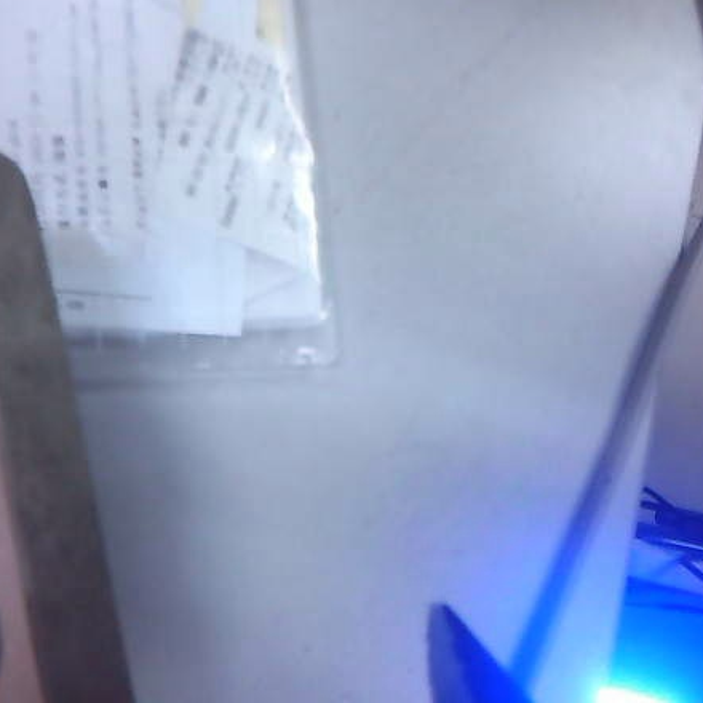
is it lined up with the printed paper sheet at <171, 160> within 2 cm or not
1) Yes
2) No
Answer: 2) No
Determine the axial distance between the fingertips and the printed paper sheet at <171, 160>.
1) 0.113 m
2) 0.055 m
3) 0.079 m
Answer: 1) 0.113 m
